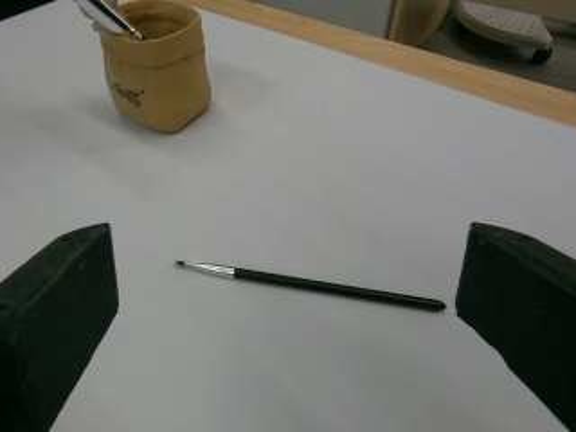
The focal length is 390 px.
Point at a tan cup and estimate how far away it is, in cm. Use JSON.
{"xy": [155, 67], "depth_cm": 27.5}
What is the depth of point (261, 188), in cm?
27.2
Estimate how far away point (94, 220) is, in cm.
25.7
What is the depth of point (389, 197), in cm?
26.2
